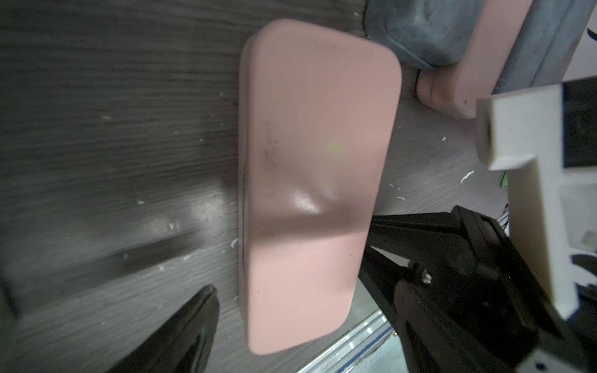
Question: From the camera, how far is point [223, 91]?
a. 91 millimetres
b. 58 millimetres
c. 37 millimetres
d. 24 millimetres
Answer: a.

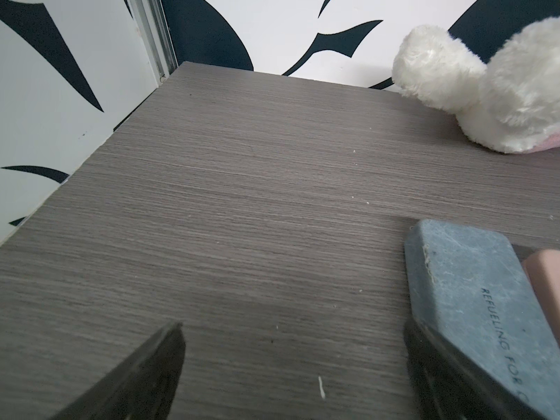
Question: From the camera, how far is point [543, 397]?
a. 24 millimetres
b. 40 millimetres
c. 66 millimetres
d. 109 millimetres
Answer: d.

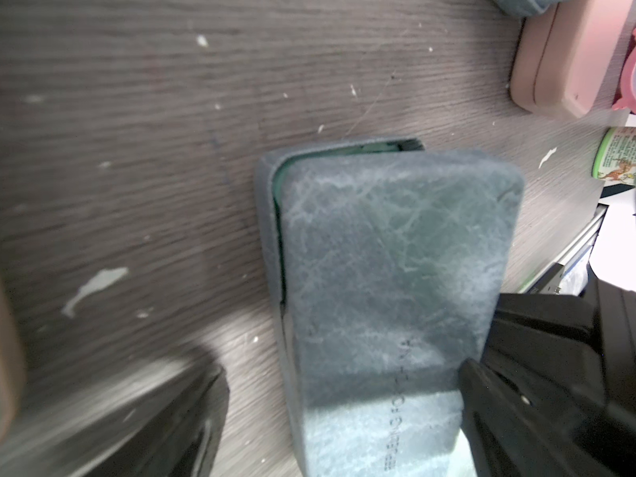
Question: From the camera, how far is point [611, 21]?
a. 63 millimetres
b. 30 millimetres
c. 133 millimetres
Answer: c.

